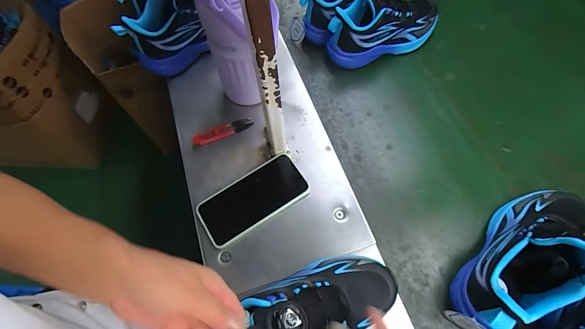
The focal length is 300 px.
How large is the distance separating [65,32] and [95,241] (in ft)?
3.926

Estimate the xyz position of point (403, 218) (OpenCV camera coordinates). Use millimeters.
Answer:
(169, 82, 461)

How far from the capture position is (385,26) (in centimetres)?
53.1

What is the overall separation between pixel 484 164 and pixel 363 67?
0.900 ft

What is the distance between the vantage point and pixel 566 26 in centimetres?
70.0

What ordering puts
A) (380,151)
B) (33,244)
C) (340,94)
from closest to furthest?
(33,244) → (380,151) → (340,94)

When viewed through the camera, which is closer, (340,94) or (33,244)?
(33,244)

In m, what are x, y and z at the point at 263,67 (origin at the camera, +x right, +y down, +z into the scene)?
(-0.029, -0.096, 0.299)

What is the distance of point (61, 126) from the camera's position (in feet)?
3.814

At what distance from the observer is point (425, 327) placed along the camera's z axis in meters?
0.395

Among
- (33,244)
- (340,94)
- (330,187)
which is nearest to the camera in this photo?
(33,244)

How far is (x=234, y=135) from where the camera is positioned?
19.95 inches

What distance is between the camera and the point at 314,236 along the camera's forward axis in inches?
17.30

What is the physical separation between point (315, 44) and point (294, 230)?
1.233 ft

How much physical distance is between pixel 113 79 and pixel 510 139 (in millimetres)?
1024

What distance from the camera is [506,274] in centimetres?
38.3

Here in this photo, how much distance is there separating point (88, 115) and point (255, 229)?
43.17 inches

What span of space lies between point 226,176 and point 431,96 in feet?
1.287

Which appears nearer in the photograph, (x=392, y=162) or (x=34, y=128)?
(x=392, y=162)

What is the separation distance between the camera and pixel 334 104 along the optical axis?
1.814ft

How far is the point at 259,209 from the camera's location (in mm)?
440

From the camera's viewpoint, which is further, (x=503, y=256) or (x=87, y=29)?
(x=87, y=29)

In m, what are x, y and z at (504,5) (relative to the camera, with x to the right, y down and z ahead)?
(0.463, -0.346, 0.658)
